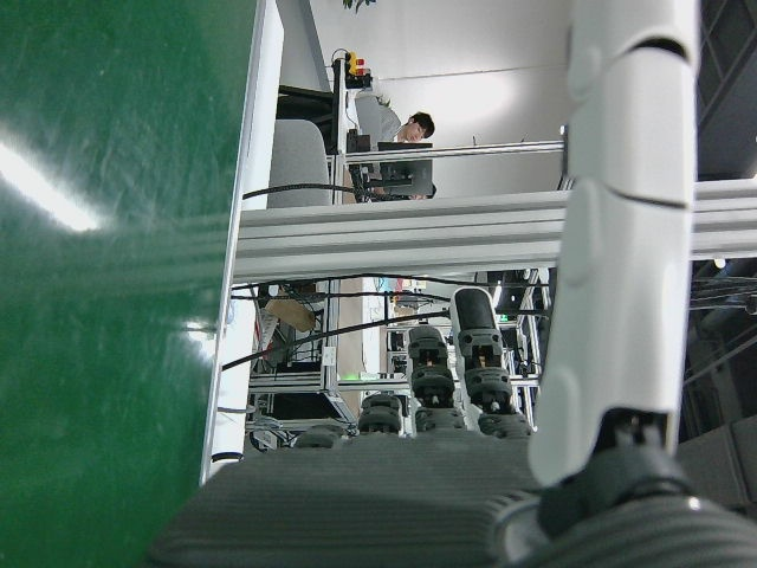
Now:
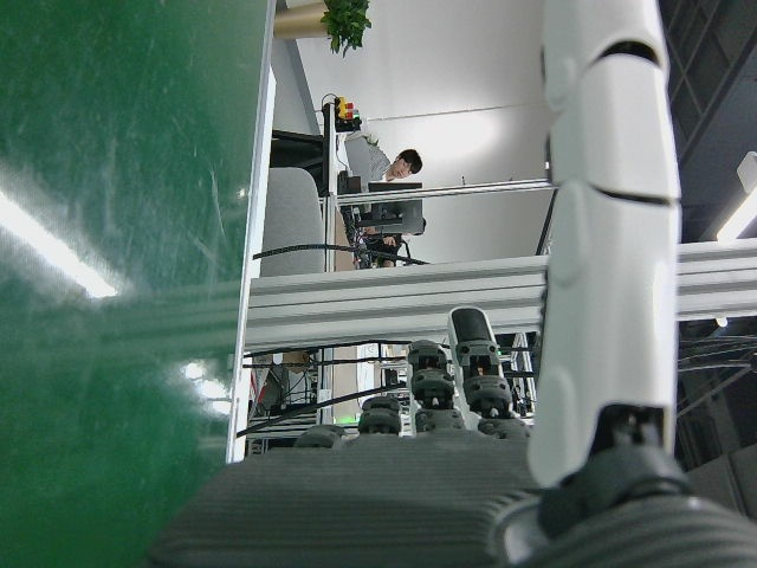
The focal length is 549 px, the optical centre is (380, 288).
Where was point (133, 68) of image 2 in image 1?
out of view
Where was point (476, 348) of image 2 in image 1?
moved
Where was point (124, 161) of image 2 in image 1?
[106, 79]
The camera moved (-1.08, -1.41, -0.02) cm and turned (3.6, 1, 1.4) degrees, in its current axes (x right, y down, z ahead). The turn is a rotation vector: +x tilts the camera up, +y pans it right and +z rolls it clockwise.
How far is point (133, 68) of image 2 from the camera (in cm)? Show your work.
Match in image 1: out of view, so can't triangulate
Estimated depth: about 21.5 cm
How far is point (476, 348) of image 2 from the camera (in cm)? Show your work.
Match in image 1: it moved, so can't triangulate
Estimated depth: about 23.1 cm
